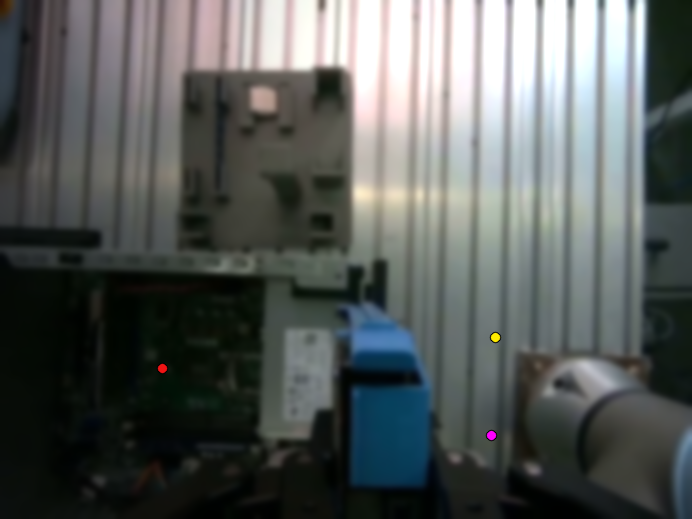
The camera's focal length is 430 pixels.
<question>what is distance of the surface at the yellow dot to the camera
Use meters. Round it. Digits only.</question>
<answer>0.53</answer>
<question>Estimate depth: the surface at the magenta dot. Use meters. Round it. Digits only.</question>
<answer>0.53</answer>
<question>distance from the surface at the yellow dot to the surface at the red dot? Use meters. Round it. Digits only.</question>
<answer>0.40</answer>
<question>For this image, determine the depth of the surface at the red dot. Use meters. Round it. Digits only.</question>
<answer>0.50</answer>
